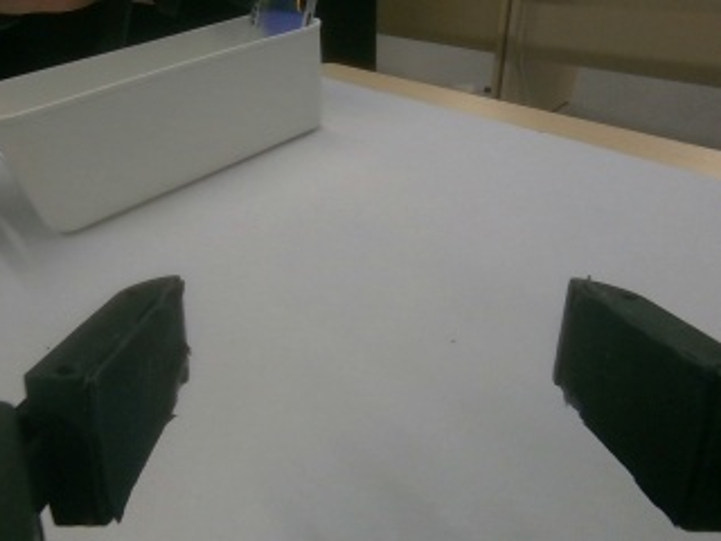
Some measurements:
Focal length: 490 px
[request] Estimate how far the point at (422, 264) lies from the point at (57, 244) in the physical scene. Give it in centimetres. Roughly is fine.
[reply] 26cm.
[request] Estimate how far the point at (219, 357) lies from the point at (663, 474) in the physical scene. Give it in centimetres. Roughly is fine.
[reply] 21cm.
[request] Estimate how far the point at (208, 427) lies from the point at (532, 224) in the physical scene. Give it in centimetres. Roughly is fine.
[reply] 24cm.
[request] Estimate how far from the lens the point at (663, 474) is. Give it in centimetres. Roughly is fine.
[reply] 8cm.
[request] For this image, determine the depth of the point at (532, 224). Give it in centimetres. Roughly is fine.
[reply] 33cm.
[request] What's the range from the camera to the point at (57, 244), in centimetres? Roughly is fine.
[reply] 34cm.
